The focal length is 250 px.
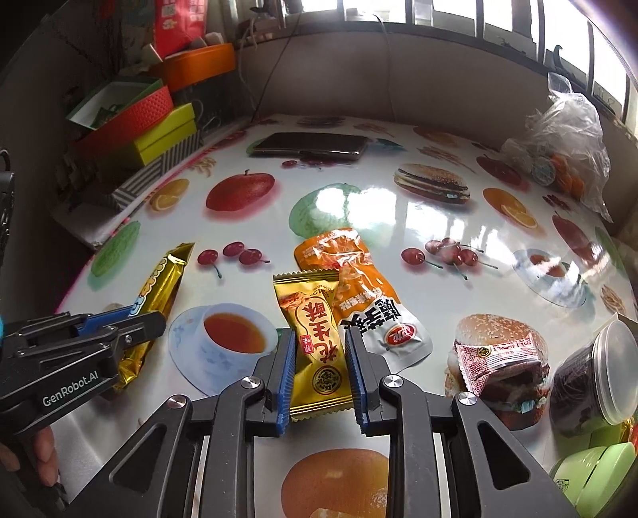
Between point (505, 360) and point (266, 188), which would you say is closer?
point (505, 360)

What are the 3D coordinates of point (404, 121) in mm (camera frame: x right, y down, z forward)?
(178, -307, 412)

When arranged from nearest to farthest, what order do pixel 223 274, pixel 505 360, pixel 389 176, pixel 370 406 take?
pixel 370 406 → pixel 505 360 → pixel 223 274 → pixel 389 176

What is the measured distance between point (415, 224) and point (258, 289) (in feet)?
0.482

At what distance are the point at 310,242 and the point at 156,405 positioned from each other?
17.3 centimetres

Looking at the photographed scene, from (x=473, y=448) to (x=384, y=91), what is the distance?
1.781 feet

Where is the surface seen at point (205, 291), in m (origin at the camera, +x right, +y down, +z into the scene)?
(-0.089, 0.016, 0.181)

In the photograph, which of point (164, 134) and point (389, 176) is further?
point (164, 134)

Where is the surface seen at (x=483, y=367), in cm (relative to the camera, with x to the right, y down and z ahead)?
(9.6, 5.6, 11.0)

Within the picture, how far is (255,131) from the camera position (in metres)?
0.404

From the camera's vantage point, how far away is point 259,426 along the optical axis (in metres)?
0.065

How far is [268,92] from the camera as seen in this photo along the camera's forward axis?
1.456ft

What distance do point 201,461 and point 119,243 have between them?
0.881ft

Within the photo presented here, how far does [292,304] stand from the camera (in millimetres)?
129

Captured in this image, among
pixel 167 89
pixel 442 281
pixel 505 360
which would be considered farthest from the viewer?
pixel 167 89

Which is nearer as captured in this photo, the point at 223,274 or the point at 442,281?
the point at 442,281

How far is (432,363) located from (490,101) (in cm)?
49.8

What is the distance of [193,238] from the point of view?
22.3 centimetres

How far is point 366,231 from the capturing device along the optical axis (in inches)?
8.14

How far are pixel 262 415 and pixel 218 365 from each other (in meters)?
0.088

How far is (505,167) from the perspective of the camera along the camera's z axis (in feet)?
0.942

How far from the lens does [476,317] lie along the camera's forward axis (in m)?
0.146

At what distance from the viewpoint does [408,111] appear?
0.397 m
